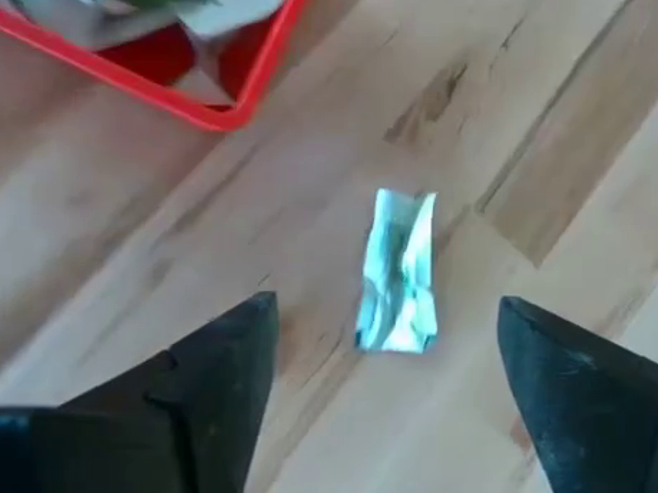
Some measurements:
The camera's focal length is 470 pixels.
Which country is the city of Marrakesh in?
Marrakesh is in Morocco.

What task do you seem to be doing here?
Probably picking up a wrapper

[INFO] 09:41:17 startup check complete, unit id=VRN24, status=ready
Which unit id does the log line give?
The unit id in the log line is VRN24.

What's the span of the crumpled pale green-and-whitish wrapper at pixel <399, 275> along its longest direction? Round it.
6cm.

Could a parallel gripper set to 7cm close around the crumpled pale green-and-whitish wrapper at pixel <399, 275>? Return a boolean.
True

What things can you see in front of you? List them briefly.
I can see a shiny pale green wrapper, part of a red container with some items in it, a wooden surface and two dark gripper fingers.

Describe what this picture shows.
A crumpled, shiny wrapper lies on a light wooden surface between two dark gripper fingers, with the corner of a red container at the upper left.

